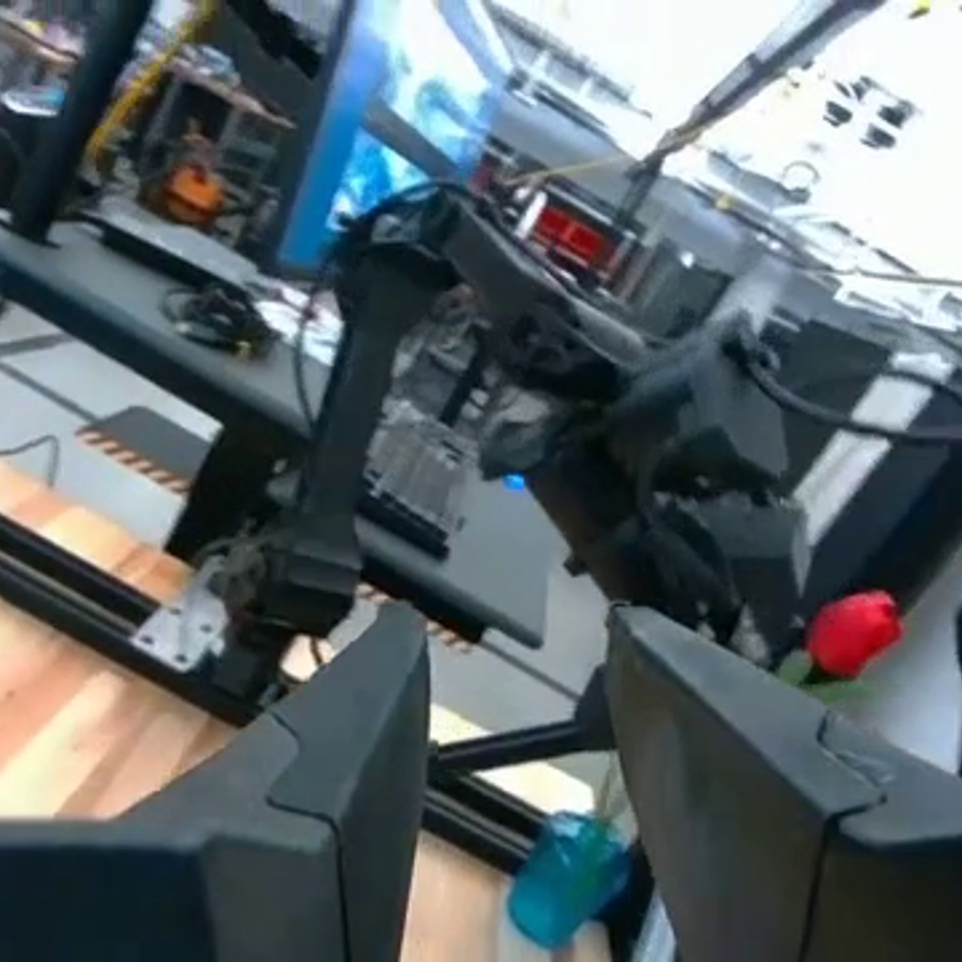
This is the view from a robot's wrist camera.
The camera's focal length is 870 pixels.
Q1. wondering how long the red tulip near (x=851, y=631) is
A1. 1.9 in

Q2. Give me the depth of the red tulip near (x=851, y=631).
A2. 16.6 in

